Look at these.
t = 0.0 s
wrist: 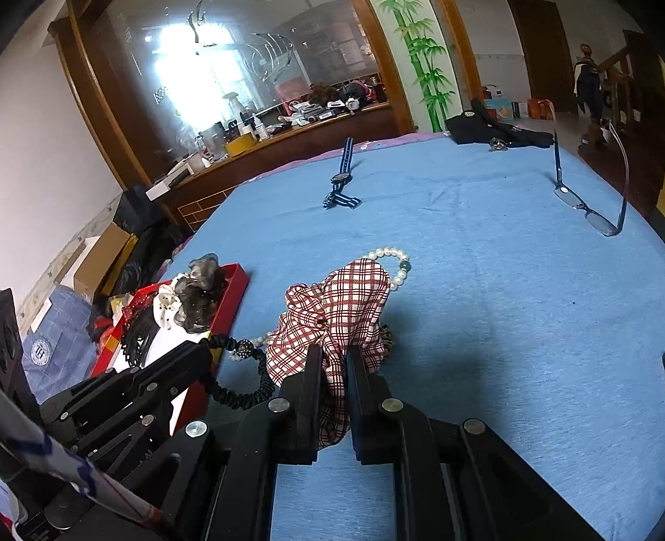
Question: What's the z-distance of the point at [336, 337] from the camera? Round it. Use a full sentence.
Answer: The depth of the point at [336, 337] is 12 cm.

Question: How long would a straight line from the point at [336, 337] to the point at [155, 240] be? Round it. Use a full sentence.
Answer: The estimated distance from the point at [155, 240] to the point at [336, 337] is 134 cm.

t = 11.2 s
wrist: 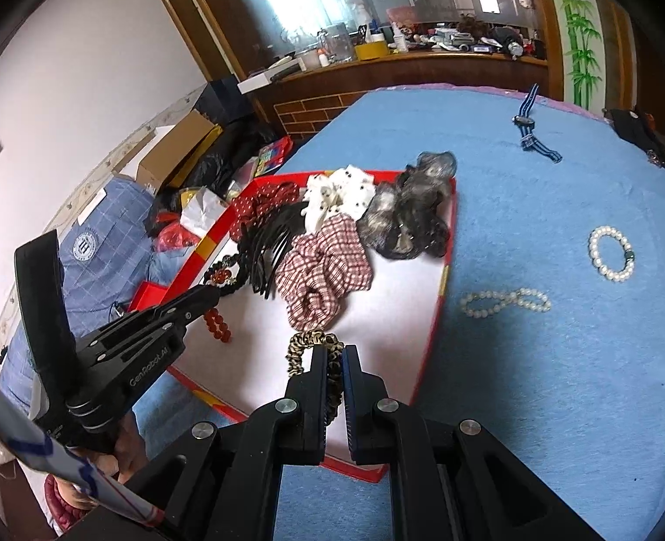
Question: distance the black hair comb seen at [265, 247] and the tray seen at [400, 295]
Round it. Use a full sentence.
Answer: The tray seen at [400, 295] lies at a distance from the black hair comb seen at [265, 247] of about 13 cm.

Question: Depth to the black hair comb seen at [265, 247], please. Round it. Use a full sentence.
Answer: Looking through the camera, the black hair comb seen at [265, 247] is about 25 cm away.

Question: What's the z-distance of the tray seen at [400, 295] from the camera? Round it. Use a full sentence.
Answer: The depth of the tray seen at [400, 295] is 20 cm.

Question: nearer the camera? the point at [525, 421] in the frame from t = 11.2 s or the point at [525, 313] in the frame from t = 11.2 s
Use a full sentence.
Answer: In the depth comparison of the point at [525, 421] in the frame from t = 11.2 s and the point at [525, 313] in the frame from t = 11.2 s, the closer one is the point at [525, 421] in the frame from t = 11.2 s.

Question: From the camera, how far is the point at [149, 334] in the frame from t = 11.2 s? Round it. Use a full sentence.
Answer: The image puts the point at [149, 334] in the frame from t = 11.2 s at a depth of 14 cm.

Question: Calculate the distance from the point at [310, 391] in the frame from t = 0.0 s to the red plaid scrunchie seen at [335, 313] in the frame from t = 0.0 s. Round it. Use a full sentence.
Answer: Measured point to point, the point at [310, 391] in the frame from t = 0.0 s and the red plaid scrunchie seen at [335, 313] in the frame from t = 0.0 s are 4 cm apart.

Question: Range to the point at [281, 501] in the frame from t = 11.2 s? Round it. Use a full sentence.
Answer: The camera is separated from the point at [281, 501] in the frame from t = 11.2 s by 13 cm.

